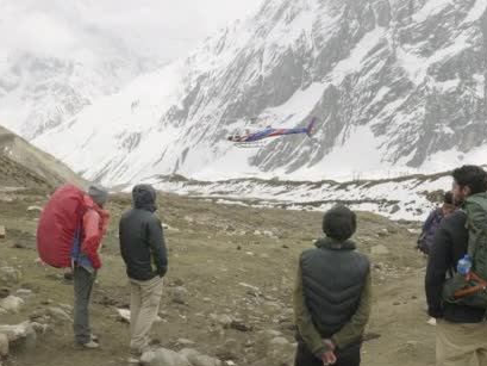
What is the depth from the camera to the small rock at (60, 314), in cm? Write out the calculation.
Opposite edges: (46, 309), (71, 317)
Real span across the line of sight ≈ 39.6 cm
Span in the image = sqrt((71 - 46)^2 + (317 - 309)^2) = 26 px
Focal length ≈ 590 px
Distance from the camera = focal length * real span / span in the image = 590 * 39.6 / 26 = 898.6 cm
